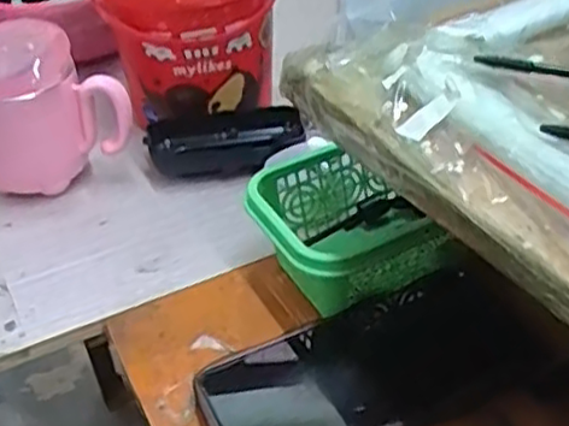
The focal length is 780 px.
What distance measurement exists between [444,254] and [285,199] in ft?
0.314

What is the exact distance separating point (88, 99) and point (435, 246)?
9.43 inches

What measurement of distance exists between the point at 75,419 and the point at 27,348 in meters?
0.952

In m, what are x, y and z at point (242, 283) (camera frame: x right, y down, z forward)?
(-0.024, 0.041, 0.454)

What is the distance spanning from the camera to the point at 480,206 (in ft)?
0.906

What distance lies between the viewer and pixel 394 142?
31.4cm

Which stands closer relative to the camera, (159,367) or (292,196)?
(159,367)

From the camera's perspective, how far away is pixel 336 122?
34.4cm

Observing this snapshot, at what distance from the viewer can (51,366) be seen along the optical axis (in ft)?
4.378

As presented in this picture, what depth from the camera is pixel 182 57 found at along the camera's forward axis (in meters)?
0.523

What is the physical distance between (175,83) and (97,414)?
3.047 feet

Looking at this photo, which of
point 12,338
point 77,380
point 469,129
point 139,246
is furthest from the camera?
point 77,380

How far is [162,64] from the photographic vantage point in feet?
1.723

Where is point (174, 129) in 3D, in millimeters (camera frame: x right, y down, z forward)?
(-78, -59, 550)

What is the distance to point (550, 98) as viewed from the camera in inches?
12.28

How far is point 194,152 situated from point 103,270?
4.79 inches

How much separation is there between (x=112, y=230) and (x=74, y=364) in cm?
89.7

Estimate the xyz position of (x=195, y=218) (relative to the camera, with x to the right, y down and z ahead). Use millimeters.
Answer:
(-57, 3, 499)

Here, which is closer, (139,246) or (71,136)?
(139,246)

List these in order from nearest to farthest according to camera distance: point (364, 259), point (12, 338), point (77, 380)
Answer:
1. point (364, 259)
2. point (12, 338)
3. point (77, 380)

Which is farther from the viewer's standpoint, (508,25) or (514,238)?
(508,25)

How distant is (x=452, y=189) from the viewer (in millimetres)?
287

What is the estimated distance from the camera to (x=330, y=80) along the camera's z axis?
14.01 inches
